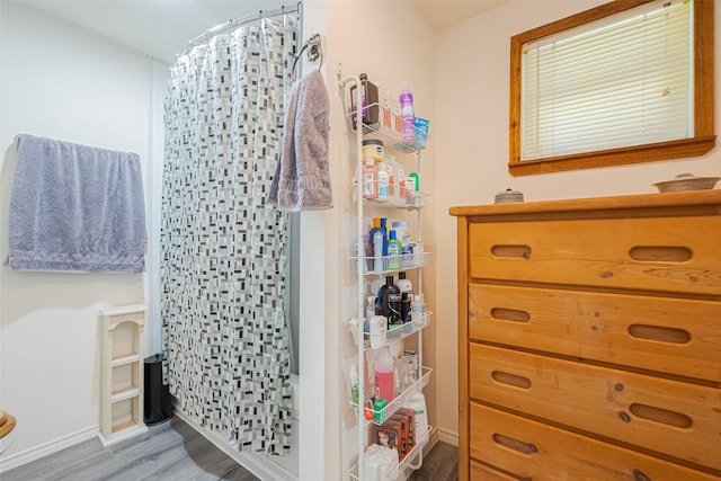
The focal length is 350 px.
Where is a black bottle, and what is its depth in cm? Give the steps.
Pixel: (365, 101)
Opposite edges: (365, 73), (366, 124)
Apparent size = √((366 − 365)² + (124 − 73)²) = 51 px
True size ≈ 15.4 cm
Depth = focal length × true size ÷ apparent size = 350 × 15.4 ÷ 51 = 105.7 cm
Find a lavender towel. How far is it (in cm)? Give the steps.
Pixel: (304, 150)
Opposite edges: (297, 211), (312, 70)
Apparent size = √((312 − 297)² + (211 − 70)²) = 142 px
True size ≈ 39.6 cm
Depth = focal length × true size ÷ apparent size = 350 × 39.6 ÷ 142 = 97.6 cm
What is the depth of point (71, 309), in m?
1.563
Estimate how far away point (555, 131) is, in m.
1.355
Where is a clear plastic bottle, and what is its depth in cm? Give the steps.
Pixel: (384, 375)
Opposite edges: (383, 348), (386, 400)
Apparent size = √((386 − 383)² + (400 − 348)²) = 52 px
True size ≈ 16.7 cm
Depth = focal length × true size ÷ apparent size = 350 × 16.7 ÷ 52 = 112.4 cm
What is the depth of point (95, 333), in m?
1.624
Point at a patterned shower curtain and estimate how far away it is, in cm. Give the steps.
Pixel: (229, 235)
Opposite edges: (229, 29), (229, 438)
Apparent size = 438 − 29 = 409 px
True size ≈ 152.4 cm
Depth = focal length × true size ÷ apparent size = 350 × 152.4 ÷ 409 = 130.4 cm
